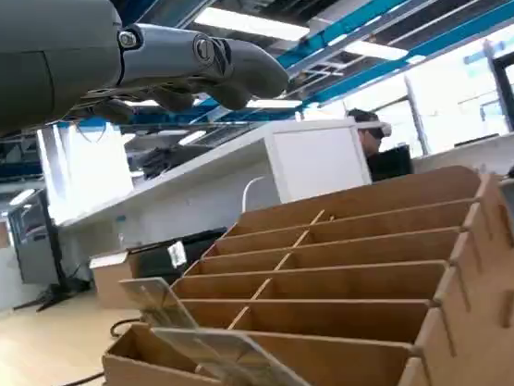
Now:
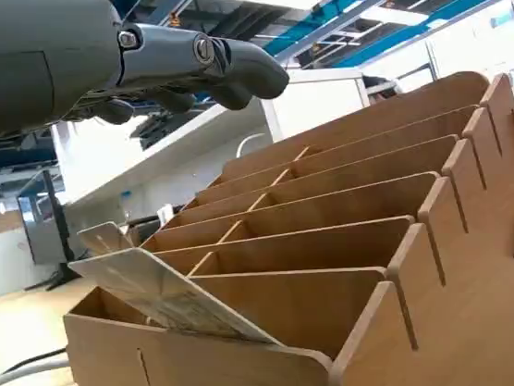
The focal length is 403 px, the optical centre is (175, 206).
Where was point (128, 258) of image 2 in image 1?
[222, 337]
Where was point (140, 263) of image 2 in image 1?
[231, 341]
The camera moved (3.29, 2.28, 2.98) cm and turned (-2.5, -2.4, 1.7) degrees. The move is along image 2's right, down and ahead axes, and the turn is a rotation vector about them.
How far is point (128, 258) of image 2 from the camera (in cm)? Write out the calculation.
Same point in image 1: (222, 337)
Lens distortion: small
Without the rotation = (222, 337) rotated by (2.5, 2.4, -1.7) degrees = (242, 317)
Shift in x = 242 − 128 = 114 px
Pixels from centre = 242 − 175 = 67 px
Depth = (focal length × move right − pixels from centre × move ahead) ÷ shift = (403 × 3.29 − 67 × 2.98) ÷ 114 = (1325.87 − 199.66) ÷ 114 = 1126.21 ÷ 114 = 9.9 cm
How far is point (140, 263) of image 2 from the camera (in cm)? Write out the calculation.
Same point in image 1: (231, 341)
Lens distortion: small
Without the rotation = (231, 341) rotated by (2.5, 2.4, -1.7) degrees = (251, 321)
Shift in x = 251 − 140 = 111 px
Pixels from centre = 251 − 175 = 76 px
Depth = (focal length × move right − pixels from centre × move ahead) ÷ shift = (403 × 3.29 − 76 × 2.98) ÷ 111 = (1325.87 − 226.48) ÷ 111 = 1099.39 ÷ 111 = 9.9 cm
